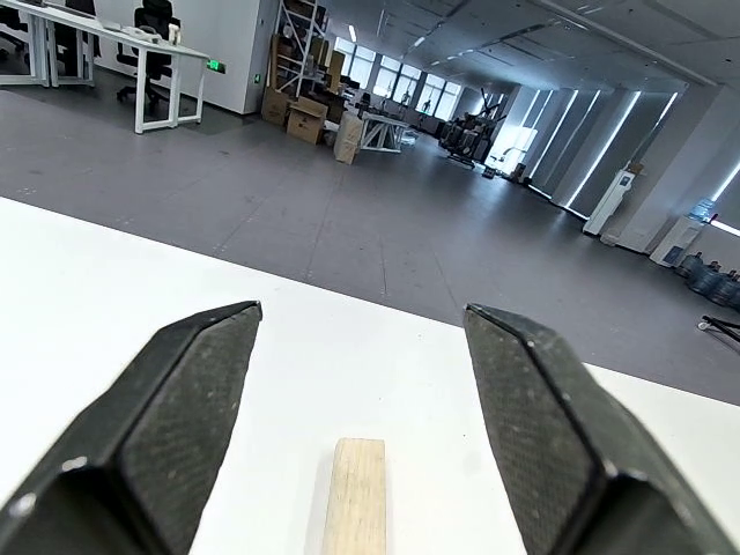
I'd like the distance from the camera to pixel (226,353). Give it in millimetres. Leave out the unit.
78
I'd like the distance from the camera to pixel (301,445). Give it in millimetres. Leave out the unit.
263
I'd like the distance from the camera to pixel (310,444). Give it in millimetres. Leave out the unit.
266
